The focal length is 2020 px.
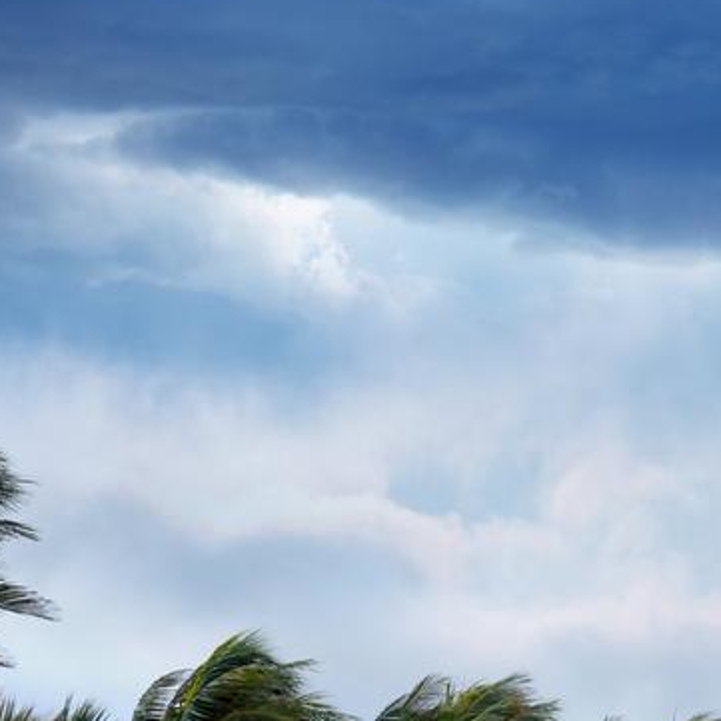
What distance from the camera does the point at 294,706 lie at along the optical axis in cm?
5089

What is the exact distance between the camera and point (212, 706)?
1999 inches

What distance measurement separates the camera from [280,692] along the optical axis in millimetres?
51351

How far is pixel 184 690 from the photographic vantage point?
167 feet

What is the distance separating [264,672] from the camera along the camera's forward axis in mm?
50967
